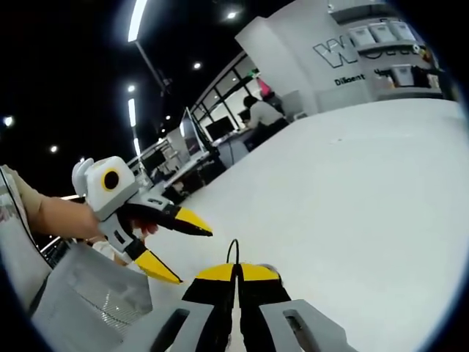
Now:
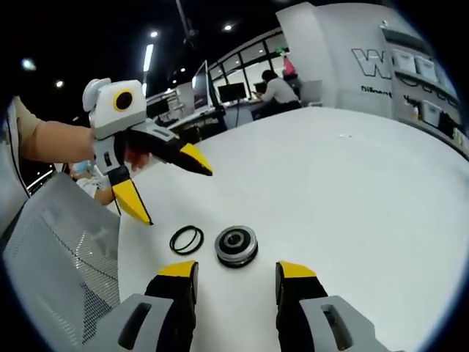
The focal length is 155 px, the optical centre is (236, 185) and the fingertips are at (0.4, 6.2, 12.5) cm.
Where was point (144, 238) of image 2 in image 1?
[177, 293]
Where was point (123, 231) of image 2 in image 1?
[154, 289]
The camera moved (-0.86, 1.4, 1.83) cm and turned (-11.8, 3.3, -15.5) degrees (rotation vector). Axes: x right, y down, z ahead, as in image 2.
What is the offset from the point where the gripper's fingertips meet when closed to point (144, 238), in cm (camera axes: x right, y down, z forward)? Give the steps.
Match in image 1: (177, 293)
Lens distortion: too large to triangulate
Depth by eye ≈ 19.9 cm
Right of the camera ≈ -14.1 cm
Down from the camera ≈ 8.1 cm
Offset = (right, down, depth) - fingertips = (-14.1, 8.1, 19.9) - (0.4, 6.2, 12.5) = (-14.5, 1.9, 7.4) cm
Between the fingers? no
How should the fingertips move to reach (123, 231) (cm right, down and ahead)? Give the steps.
Match in image 1: (154, 289)
Lens distortion: too large to triangulate
Depth by eye ≈ 22.6 cm
Right of the camera ≈ -21.2 cm
Down from the camera ≈ 8.6 cm
Offset = (right, down, depth) - fingertips = (-21.2, 8.6, 22.6) - (0.4, 6.2, 12.5) = (-21.6, 2.4, 10.1) cm
Between the fingers? no
